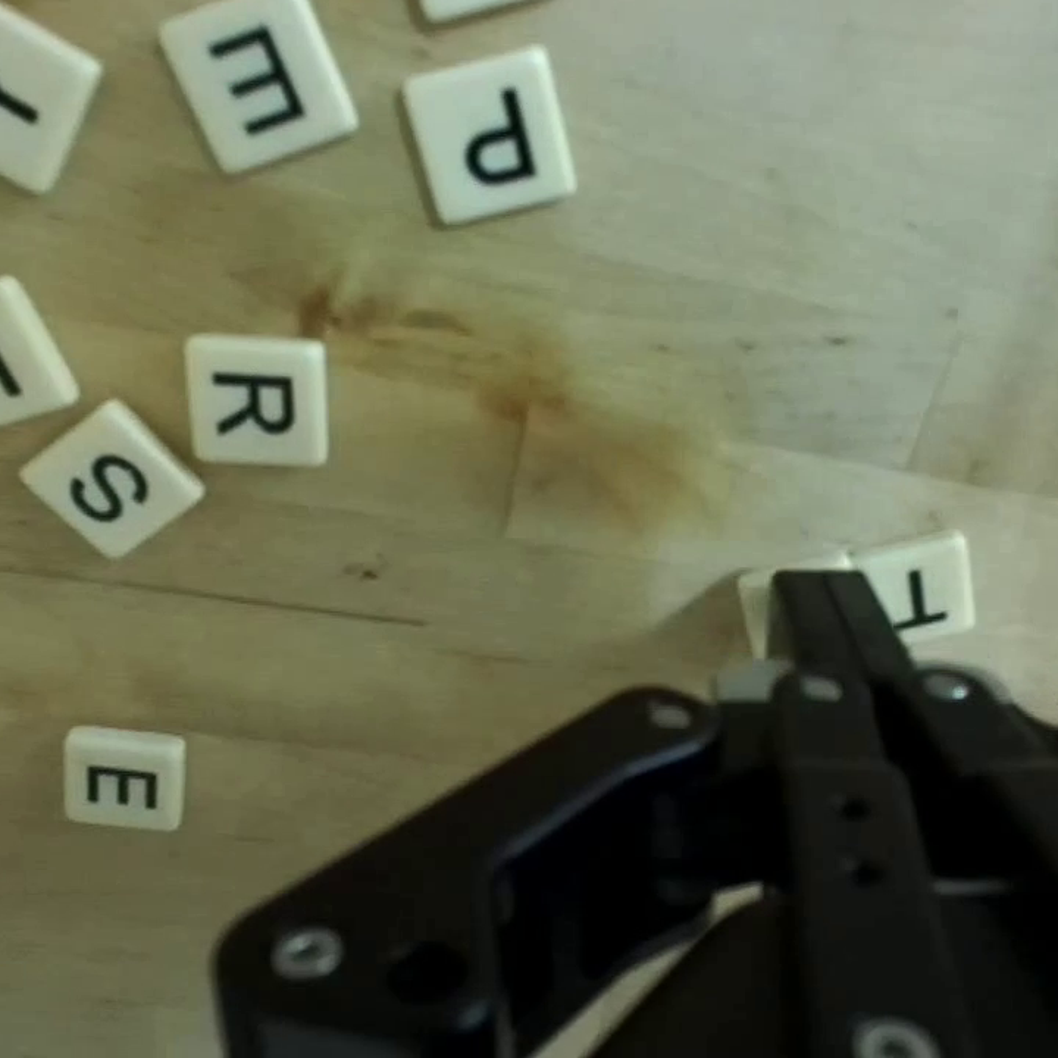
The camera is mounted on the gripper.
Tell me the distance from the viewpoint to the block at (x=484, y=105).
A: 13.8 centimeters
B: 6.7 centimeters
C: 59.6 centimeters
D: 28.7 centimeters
A
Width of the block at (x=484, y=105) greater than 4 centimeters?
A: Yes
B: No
B
